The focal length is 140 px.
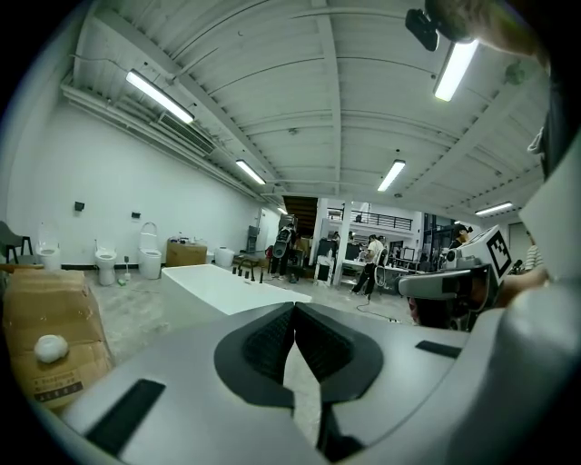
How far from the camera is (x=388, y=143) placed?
5.794 feet

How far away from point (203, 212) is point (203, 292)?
10.922 feet

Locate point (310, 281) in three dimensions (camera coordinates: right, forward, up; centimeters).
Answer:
(44.5, 384.1, -137.7)

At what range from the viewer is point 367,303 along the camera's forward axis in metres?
2.660

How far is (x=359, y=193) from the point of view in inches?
158.19

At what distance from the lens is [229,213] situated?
14.587 ft

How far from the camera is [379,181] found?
3065 millimetres

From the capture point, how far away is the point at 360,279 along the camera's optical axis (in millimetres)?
3155

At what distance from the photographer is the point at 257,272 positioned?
405.6 centimetres

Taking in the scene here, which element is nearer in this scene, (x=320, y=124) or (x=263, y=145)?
(x=320, y=124)

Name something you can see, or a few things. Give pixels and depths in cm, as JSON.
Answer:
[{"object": "tub", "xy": [231, 288], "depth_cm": 122.5}]

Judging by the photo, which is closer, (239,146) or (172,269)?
(172,269)

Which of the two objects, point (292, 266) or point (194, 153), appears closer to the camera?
point (194, 153)

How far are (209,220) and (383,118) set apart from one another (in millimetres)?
4586

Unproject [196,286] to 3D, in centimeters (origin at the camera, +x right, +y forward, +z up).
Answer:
(-87.2, 102.9, -46.4)

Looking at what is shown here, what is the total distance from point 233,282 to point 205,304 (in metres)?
0.561

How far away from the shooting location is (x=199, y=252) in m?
2.627

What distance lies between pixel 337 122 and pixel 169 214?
149.50 inches
